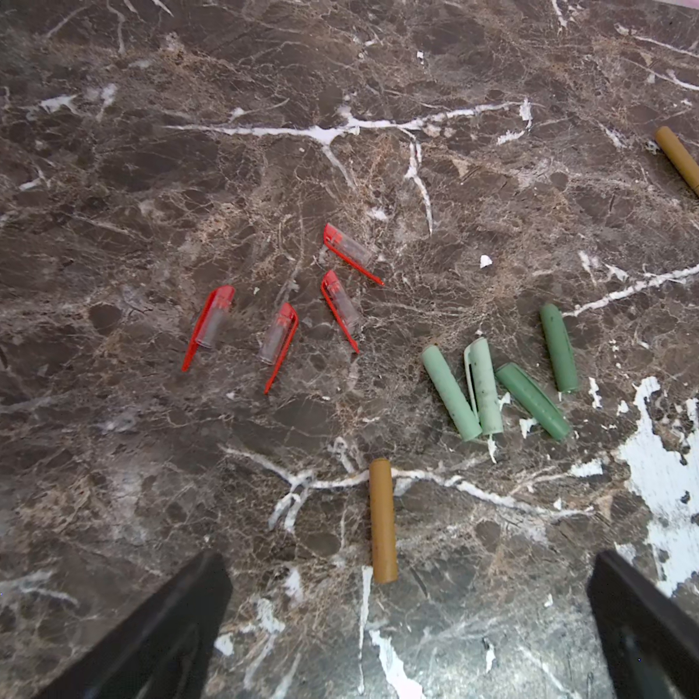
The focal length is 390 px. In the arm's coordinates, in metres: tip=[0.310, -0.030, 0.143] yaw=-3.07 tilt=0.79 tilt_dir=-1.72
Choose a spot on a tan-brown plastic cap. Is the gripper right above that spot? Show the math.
Tan-brown plastic cap: pixel (673, 149)
Spot straight below the gripper: (347, 519)
Offset right in the picture ≈ 0.274 m
Offset up in the picture ≈ 0.278 m
Picture right, in the arm's axes = (cos(yaw), sin(yaw)) = (cos(-3.07), sin(-3.07)) = (-0.997, -0.072)
Picture up, in the arm's axes = (-sin(yaw), cos(yaw)) = (0.072, -0.997)
Move = offset right × picture right + offset up × picture up = 0.274 × (-0.997, -0.072) + 0.278 × (0.072, -0.997) = (-0.253, -0.297) m
Goal = tip + move = (0.310, -0.030) + (-0.253, -0.297) = (0.057, -0.327) m
Length of the move = √((-0.253)² + (-0.297)²) = 0.390 m
Lined up (within 0.02 m)? 0.390 ≥ 0.02, so no
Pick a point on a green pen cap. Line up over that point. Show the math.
Green pen cap: pixel (514, 380)
Spot straight below the gripper: (347, 519)
Offset right in the picture ≈ 0.104 m
Offset up in the picture ≈ 0.077 m
Picture right, in the arm's axes = (cos(yaw), sin(yaw)) = (cos(-3.07), sin(-3.07)) = (-0.997, -0.072)
Picture up, in the arm's axes = (-sin(yaw), cos(yaw)) = (0.072, -0.997)
Move = offset right × picture right + offset up × picture up = 0.104 × (-0.997, -0.072) + 0.077 × (0.072, -0.997) = (-0.098, -0.084) m
Goal = tip + move = (0.310, -0.030) + (-0.098, -0.084) = (0.212, -0.114) m
Length of the move = √((-0.098)² + (-0.084)²) = 0.129 m
Lined up before moving (within 0.02 m)? 0.129 ≥ 0.02, so no
